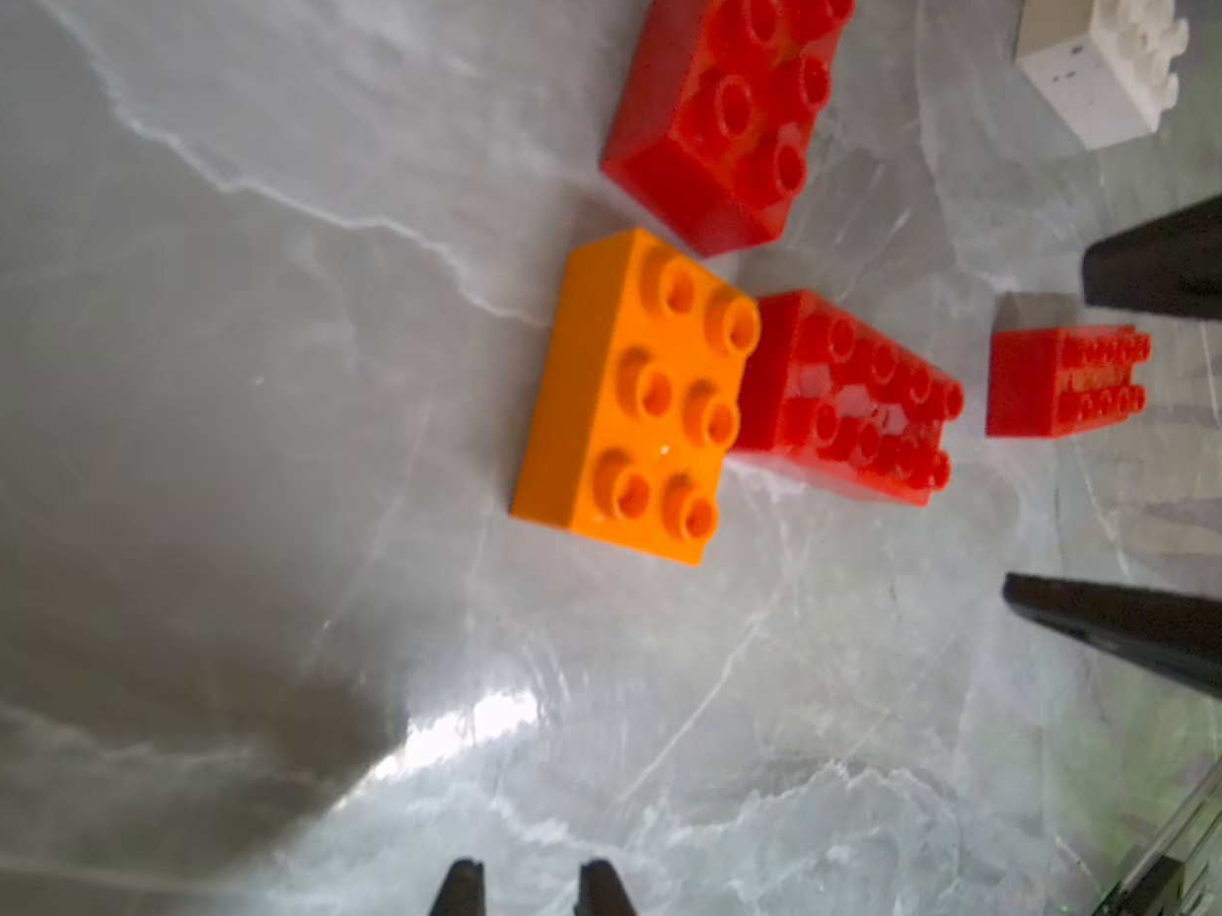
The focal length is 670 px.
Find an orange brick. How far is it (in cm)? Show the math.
Position in the image: (653, 335)
Edges: (545, 369), (738, 413)
Size in pixels = sqrt((738 - 545)^2 + (413 - 369)^2) = 198 px
Physical size: about 3.6 cm
Distance = focal length * physical size / size in pixels = 670 * 3.6 / 198 = 12.2 cm
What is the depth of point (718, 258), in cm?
14.5
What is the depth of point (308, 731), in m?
0.107
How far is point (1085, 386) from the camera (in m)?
0.214
